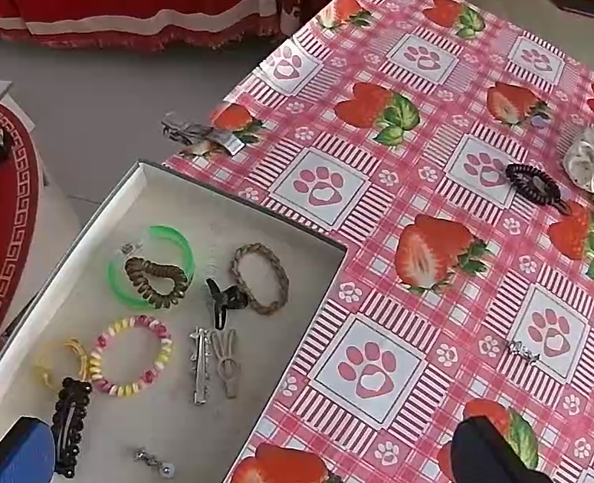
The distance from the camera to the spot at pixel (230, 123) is 48 centimeters.
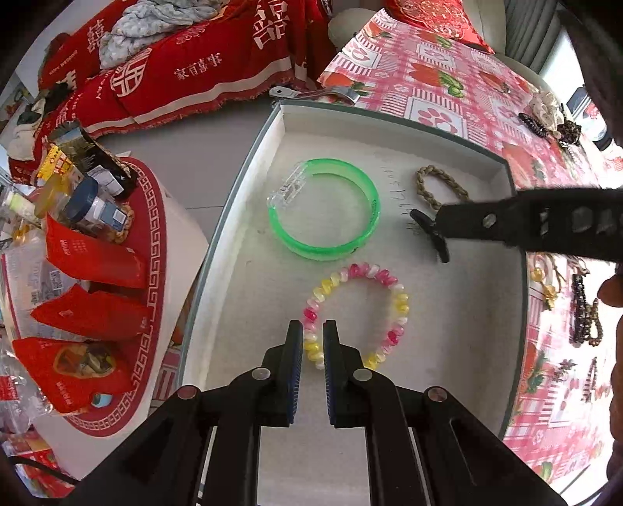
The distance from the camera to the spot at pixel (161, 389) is 12 centimeters.
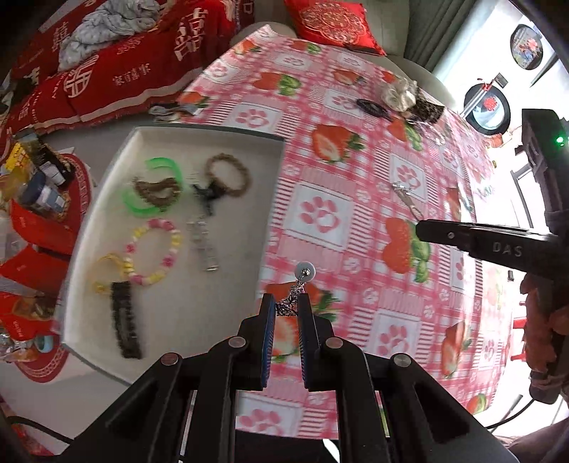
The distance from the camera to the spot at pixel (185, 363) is 7 centimeters.
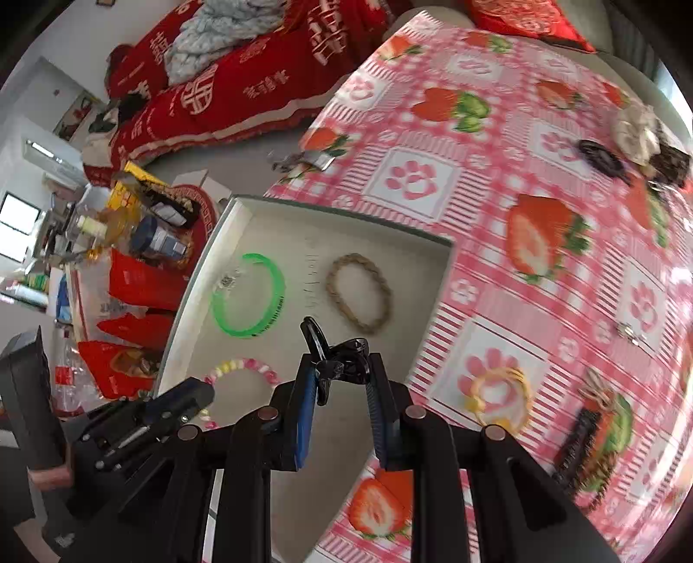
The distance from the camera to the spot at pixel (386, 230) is 18 centimeters.
